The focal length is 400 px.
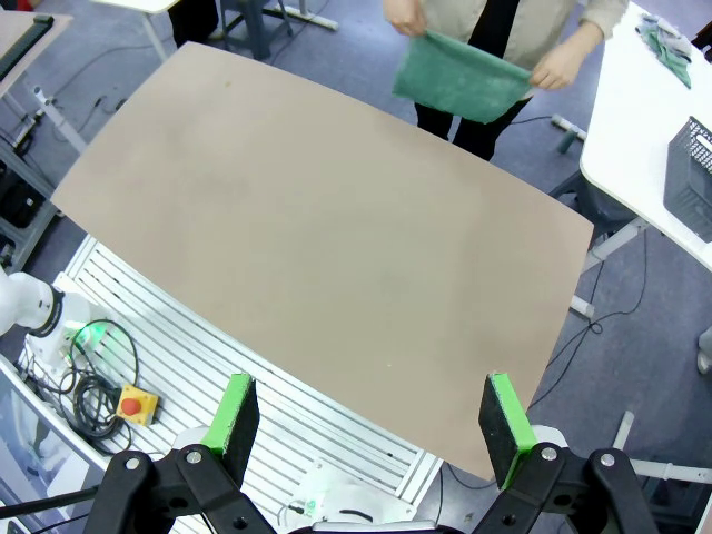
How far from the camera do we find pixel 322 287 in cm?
75.3

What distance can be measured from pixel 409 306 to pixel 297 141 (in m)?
0.436

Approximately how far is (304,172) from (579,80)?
2271mm

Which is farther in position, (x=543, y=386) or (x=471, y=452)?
(x=543, y=386)

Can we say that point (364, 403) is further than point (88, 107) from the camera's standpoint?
No

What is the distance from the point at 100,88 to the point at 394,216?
2455mm

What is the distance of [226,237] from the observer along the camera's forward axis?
2.560ft

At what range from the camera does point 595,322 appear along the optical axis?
166.6cm

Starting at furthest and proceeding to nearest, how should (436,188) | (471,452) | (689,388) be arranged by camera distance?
(689,388)
(436,188)
(471,452)

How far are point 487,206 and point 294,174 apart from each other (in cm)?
41.5

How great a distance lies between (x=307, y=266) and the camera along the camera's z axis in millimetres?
764

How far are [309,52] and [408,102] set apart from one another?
692 mm

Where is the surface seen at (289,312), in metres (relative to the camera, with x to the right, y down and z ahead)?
(-0.126, 0.069, 0.737)

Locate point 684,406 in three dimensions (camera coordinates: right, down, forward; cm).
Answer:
(171.6, 69.2, 152.3)

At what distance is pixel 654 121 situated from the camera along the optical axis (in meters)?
0.930

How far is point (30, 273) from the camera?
171.2cm

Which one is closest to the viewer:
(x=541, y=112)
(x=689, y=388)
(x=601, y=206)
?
(x=601, y=206)

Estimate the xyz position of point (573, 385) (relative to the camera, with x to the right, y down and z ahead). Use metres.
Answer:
(0.967, 0.496, 1.580)

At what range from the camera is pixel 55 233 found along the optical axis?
1.783 metres

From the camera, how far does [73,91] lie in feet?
6.810

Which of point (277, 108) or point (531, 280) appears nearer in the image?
point (531, 280)

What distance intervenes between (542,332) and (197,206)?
0.753 meters

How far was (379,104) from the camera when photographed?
6.557 feet
